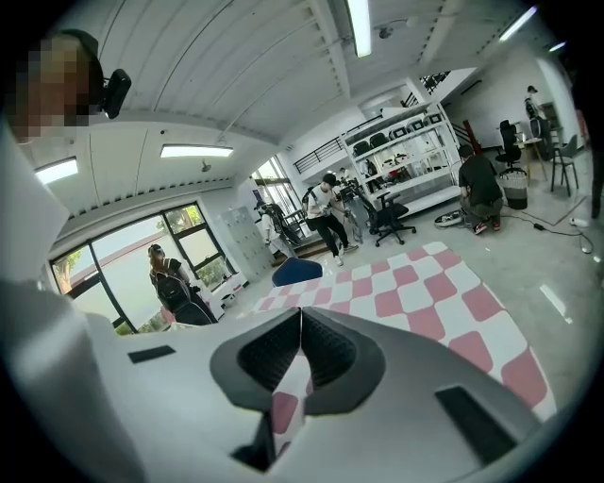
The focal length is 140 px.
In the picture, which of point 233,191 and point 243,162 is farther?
point 233,191

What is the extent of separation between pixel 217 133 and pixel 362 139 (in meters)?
2.69

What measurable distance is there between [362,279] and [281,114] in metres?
3.17

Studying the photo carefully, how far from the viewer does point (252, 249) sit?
3.45m

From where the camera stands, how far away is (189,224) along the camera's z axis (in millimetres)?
2943

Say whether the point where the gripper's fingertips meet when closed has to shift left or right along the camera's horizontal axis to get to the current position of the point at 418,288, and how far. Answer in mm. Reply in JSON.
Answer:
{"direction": "right", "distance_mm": 305}

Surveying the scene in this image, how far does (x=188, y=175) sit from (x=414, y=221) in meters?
4.68

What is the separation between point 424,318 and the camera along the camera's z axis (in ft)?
0.72

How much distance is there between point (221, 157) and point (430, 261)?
3633mm

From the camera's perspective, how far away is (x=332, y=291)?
0.48 meters

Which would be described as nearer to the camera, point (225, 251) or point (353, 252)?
point (353, 252)

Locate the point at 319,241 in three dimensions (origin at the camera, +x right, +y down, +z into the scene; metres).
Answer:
(0.416, 0.107, 3.445)

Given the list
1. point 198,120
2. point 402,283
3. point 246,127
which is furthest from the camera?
point 246,127

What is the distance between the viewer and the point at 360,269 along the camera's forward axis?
0.51 metres

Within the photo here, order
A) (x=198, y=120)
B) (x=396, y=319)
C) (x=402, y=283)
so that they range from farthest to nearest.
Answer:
(x=198, y=120)
(x=402, y=283)
(x=396, y=319)

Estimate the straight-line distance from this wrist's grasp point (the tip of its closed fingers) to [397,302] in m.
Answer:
0.33

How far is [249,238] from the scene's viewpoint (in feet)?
11.37

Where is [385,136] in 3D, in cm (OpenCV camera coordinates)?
(152.8, -186.4, 207.1)

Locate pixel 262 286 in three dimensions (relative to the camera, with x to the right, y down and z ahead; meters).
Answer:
(-0.875, 1.082, 3.001)

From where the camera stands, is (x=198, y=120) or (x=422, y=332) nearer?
(x=422, y=332)

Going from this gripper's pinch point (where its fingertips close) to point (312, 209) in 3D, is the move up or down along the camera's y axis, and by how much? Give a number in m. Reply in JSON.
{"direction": "up", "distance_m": 0.491}

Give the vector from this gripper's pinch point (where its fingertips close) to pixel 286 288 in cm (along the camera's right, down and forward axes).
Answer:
(-7.1, 19.4, 56.1)

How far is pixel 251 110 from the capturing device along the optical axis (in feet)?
5.90

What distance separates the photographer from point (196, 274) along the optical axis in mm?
2808

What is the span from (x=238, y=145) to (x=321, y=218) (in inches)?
91.94

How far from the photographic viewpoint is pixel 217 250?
11.258ft

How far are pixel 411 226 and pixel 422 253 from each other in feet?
6.67
